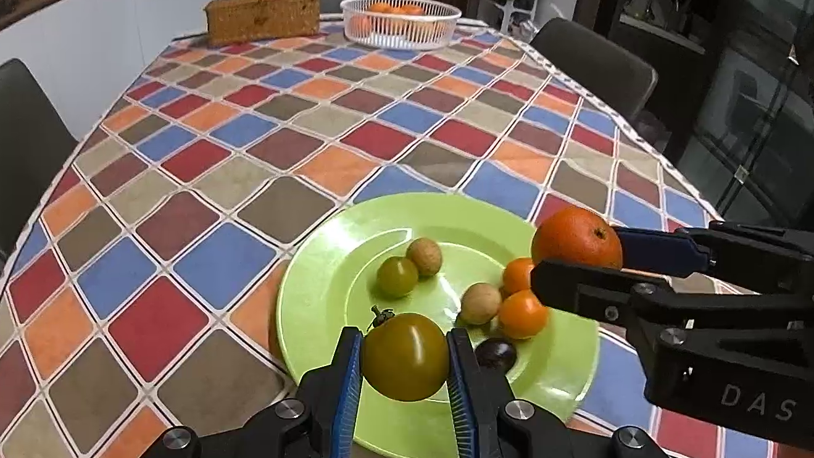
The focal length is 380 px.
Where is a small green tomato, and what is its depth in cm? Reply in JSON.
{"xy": [397, 277], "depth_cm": 25.6}
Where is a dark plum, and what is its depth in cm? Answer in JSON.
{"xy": [496, 354], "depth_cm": 21.6}
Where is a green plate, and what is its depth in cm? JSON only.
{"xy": [322, 286], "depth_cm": 25.6}
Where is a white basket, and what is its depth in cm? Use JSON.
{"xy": [402, 24], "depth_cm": 68.8}
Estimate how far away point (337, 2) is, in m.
0.995
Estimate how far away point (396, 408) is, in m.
0.202
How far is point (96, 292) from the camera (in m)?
0.241
